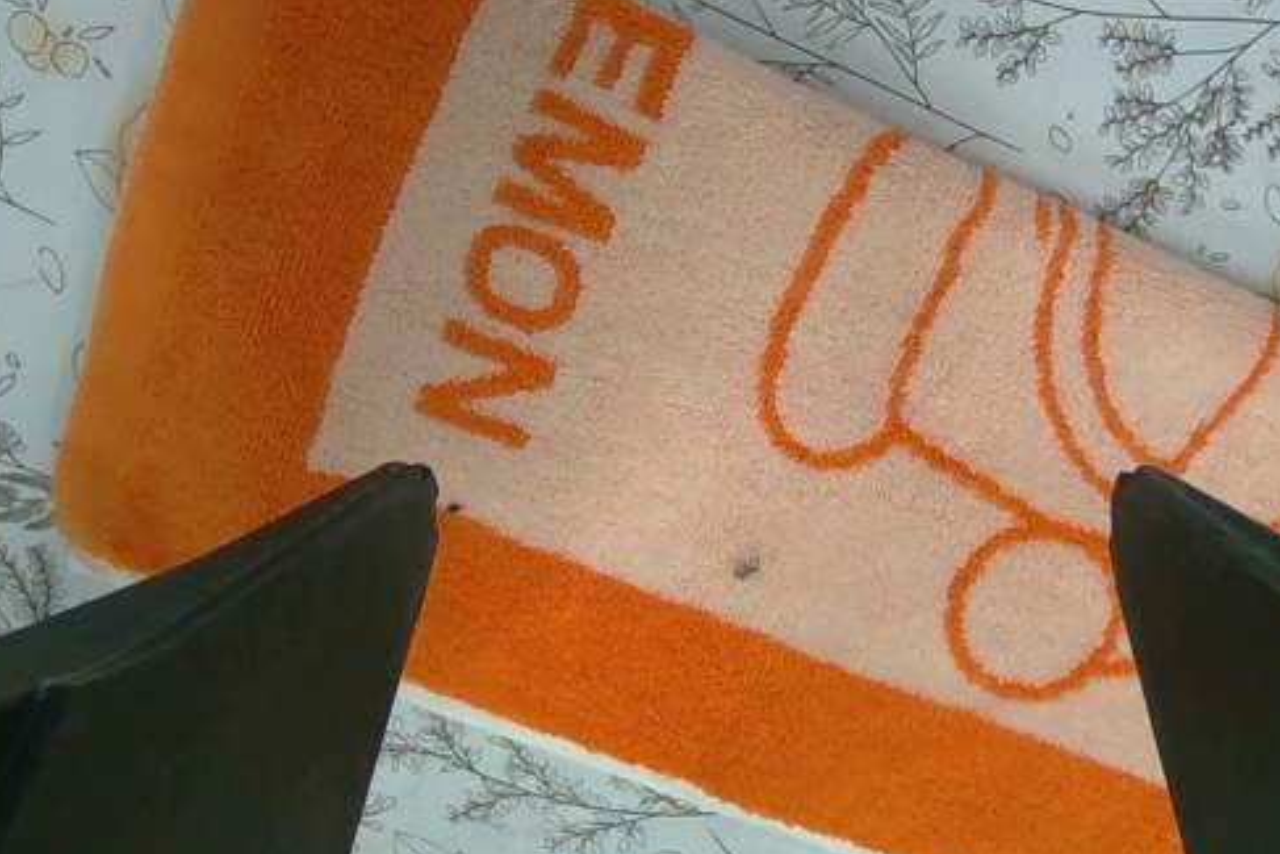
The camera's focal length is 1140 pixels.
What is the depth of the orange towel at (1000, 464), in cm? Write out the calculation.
True span ≈ 16.9 cm
Endpoints: (853, 839), (1096, 223)
Span in the image = √((1096 − 853)² + (839 − 223)²) = 662 px
Distance = focal length × true span ÷ span in the image = 1140 × 16.9 ÷ 662 = 29.1 cm
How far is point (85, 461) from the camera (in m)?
0.26
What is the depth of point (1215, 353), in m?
0.27
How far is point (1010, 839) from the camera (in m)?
0.30
